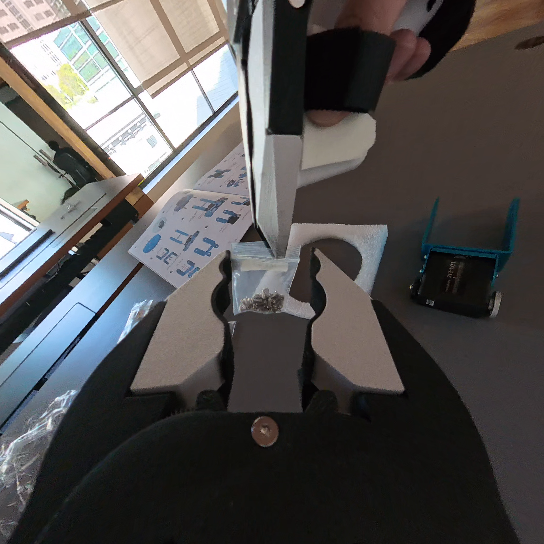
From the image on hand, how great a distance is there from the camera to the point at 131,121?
3.158 m

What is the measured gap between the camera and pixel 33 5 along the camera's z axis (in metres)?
2.193

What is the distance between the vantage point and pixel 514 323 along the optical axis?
16.0 centimetres

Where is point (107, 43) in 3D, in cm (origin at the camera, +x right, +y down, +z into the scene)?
(-201.1, -279.8, 279.5)

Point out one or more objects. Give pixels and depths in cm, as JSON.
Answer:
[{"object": "blue bracket", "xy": [468, 249], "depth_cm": 17.8}, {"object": "open instruction booklet", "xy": [188, 238], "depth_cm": 40.5}]

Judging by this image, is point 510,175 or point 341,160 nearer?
point 341,160

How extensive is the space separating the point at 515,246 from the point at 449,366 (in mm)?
119

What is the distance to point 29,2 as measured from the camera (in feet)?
7.119

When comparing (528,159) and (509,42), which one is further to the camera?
(509,42)

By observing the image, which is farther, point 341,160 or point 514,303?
point 514,303

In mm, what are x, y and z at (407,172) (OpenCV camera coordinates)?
(173, -127, 291)

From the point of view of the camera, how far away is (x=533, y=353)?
0.147m

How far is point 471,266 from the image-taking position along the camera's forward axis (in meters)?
0.173

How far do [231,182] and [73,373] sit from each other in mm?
413

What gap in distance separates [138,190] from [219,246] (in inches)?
117.11

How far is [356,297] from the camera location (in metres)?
0.094

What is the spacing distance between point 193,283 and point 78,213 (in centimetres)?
150.0

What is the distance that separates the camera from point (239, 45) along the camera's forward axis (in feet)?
0.394
